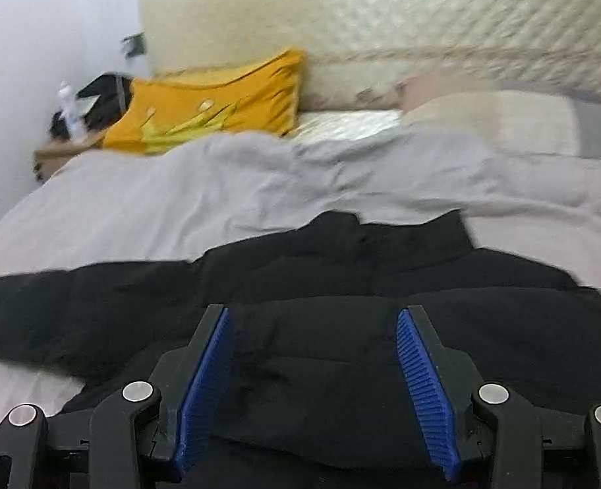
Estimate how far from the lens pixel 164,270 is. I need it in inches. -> roughly 20.8 inches
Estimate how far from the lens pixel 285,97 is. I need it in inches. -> roughly 41.8 inches
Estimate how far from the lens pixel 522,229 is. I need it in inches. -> roughly 21.3 inches
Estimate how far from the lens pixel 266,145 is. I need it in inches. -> roughly 28.9 inches
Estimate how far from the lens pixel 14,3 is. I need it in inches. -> roughly 42.4 inches
